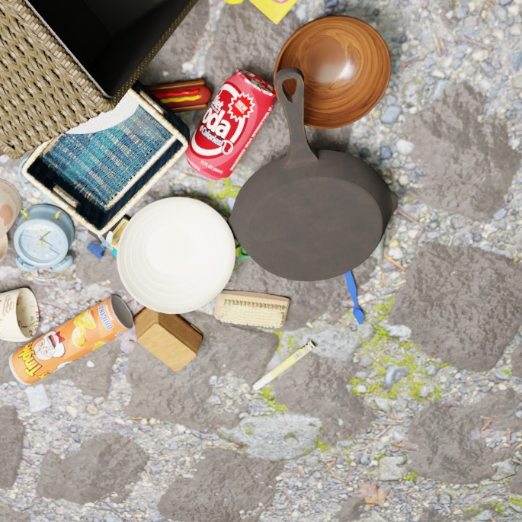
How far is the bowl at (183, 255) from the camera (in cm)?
104.7
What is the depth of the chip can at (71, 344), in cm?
114.4
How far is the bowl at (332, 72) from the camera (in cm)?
91.3
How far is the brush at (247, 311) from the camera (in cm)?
111.8
